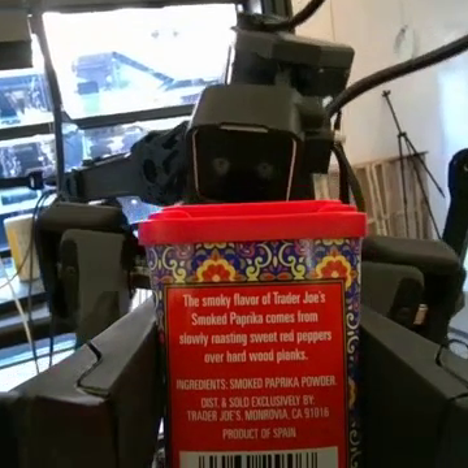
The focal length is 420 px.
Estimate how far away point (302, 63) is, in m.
0.217
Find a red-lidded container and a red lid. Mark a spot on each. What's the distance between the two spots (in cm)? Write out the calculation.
Red-lidded container: at (255, 261), depth ≈ 8.1 cm
Red lid: at (319, 219), depth ≈ 8.1 cm
Gap across the image ≈ 1.5 cm
Depth gap = 8.1 - 8.1 = 0.0 cm
Total distance = sqrt(gap across the image^2 + depth gap^2) = sqrt(1.5^2 + 0.0^2) = 1.5 cm
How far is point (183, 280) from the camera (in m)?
0.082
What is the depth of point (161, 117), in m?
3.195
